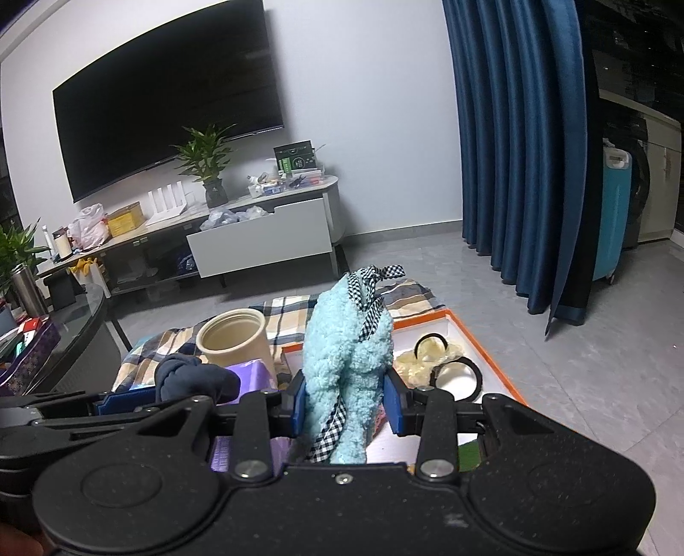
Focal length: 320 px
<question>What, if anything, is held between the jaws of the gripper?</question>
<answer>A fluffy light-blue fabric item with checkered trim</answer>
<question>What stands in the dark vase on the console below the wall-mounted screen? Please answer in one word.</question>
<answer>Plant</answer>
<question>What depth would a depth sensor at the camera report for the dark cloth near (x=192, y=378)?</question>
<answer>About 0.17 meters.</answer>
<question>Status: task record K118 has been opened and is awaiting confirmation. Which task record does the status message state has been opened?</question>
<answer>The status message states that task record K118 has been opened.</answer>
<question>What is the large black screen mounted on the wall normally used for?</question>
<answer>Watching programmes and videos</answer>
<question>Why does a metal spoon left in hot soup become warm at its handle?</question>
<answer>Metal conducts heat well, so thermal energy travels along the spoon from the soup to the handle.</answer>
<question>Could you estimate how far the spot at pixel (x=196, y=513) is from the camera?</question>
<answer>0.04 meters or so.</answer>
